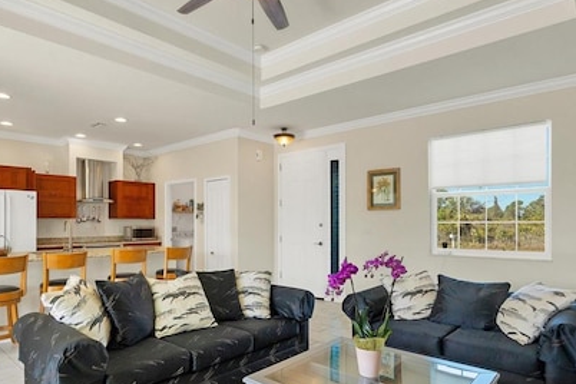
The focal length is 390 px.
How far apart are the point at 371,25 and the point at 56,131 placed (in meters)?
5.03

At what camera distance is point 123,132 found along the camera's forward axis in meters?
6.27

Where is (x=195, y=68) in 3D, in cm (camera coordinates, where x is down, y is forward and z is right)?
(-128, 412, -98)

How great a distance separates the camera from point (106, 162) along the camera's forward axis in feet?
23.6

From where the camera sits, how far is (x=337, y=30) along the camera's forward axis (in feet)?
12.9

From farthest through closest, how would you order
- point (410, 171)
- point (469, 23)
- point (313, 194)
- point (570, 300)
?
point (313, 194)
point (410, 171)
point (469, 23)
point (570, 300)

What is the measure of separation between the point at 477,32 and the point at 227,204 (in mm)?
4093

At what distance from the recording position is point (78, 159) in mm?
6707

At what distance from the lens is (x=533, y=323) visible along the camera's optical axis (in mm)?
2736

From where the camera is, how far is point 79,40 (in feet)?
10.6

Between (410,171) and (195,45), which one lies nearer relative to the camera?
(195,45)

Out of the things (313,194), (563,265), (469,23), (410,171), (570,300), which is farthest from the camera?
(313,194)

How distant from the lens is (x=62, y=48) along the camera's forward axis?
10.5ft

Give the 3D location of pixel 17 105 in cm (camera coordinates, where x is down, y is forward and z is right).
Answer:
(-107, 469, -336)

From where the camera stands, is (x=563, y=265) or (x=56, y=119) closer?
(x=563, y=265)

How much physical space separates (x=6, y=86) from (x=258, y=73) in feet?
8.95

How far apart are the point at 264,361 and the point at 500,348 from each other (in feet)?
5.36

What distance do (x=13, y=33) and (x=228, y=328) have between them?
9.17ft

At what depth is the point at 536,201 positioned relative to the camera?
4.51 metres

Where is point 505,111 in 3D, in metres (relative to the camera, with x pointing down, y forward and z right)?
(-0.89, 4.71, 2.39)

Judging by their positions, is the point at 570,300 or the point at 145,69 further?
the point at 145,69

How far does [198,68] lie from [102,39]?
1.02 m

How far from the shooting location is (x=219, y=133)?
6.40 metres
